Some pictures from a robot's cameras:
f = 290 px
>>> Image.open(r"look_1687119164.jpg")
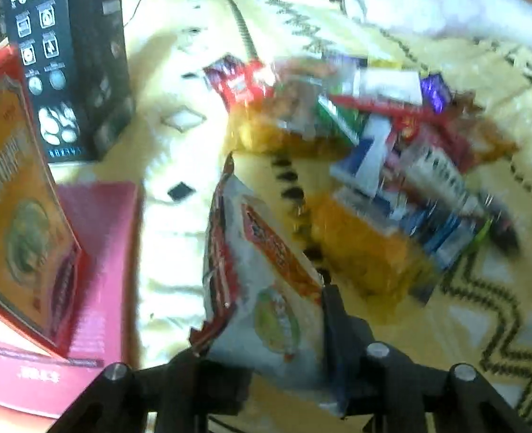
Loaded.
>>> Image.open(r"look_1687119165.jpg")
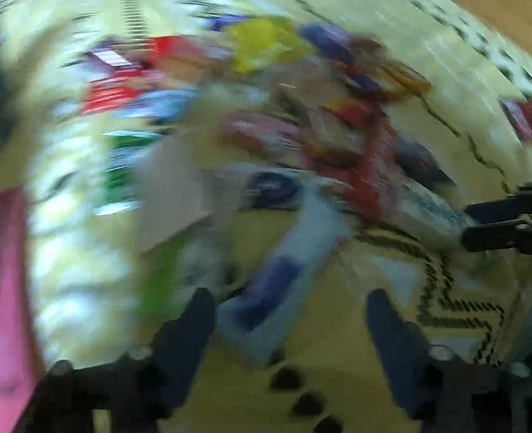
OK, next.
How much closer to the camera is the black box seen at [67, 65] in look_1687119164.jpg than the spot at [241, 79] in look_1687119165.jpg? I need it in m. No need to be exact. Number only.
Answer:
0.10
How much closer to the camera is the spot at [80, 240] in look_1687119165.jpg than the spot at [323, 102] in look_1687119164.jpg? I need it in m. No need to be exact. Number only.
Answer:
0.06
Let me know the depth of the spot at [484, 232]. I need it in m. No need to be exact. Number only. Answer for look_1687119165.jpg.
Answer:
0.17
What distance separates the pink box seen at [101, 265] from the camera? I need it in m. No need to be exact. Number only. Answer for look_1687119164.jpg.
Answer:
0.15
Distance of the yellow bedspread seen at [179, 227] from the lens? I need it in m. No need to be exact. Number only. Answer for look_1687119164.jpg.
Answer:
0.19
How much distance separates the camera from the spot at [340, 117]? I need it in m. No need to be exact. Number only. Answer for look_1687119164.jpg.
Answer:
0.21
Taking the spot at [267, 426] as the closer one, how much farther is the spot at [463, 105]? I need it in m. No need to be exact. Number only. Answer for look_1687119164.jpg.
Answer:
0.14
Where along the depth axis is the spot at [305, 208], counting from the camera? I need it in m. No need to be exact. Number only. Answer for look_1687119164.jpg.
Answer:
0.19
